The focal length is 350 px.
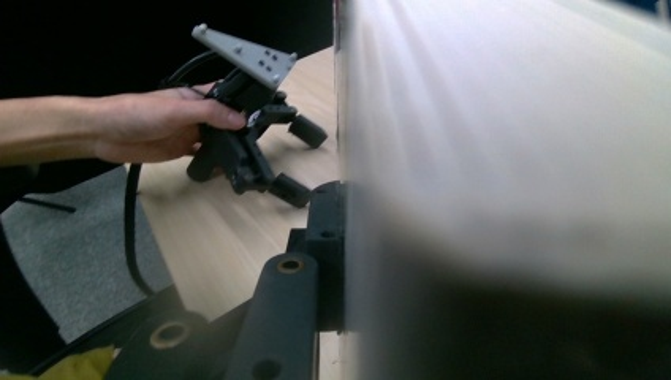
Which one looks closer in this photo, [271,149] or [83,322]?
[271,149]

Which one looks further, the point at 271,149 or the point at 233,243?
the point at 271,149

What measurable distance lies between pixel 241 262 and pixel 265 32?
3.262 ft

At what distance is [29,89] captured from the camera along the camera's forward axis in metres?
0.926

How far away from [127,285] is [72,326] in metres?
0.186

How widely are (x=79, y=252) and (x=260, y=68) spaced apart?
4.771ft

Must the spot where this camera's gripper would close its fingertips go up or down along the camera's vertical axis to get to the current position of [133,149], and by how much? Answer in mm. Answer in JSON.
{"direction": "up", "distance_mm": 43}

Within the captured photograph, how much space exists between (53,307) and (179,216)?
1.194m

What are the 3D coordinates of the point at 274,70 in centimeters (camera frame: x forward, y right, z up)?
(28.5, -5.0, 9.9)

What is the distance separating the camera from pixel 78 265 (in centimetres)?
128.2

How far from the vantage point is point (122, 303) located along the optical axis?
113.4cm

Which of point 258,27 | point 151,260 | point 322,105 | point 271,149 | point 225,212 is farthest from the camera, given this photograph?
point 151,260

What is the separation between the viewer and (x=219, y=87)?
0.297 meters

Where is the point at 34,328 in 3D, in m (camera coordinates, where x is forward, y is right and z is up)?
(0.392, -0.345, -0.159)

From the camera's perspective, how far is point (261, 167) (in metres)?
0.292

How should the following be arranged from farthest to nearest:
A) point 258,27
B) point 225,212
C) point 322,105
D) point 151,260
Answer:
point 151,260 → point 258,27 → point 322,105 → point 225,212

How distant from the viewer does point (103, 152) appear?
30.2cm

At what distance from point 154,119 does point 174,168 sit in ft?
0.460

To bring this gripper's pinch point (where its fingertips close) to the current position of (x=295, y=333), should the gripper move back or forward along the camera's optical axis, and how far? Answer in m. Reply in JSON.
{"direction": "back", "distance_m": 0.059}

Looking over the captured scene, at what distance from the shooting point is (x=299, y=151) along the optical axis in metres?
0.401

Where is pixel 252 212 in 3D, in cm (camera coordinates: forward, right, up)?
(33.3, -8.0, -2.3)

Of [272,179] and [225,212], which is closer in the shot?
[272,179]

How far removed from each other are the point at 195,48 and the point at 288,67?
889 millimetres

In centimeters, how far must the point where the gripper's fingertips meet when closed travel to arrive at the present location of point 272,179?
19.3

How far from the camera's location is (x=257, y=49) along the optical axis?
0.931 feet

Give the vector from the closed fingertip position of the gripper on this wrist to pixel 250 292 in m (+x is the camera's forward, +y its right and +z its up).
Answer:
(0.154, -0.074, -0.073)

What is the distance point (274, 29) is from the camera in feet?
3.619
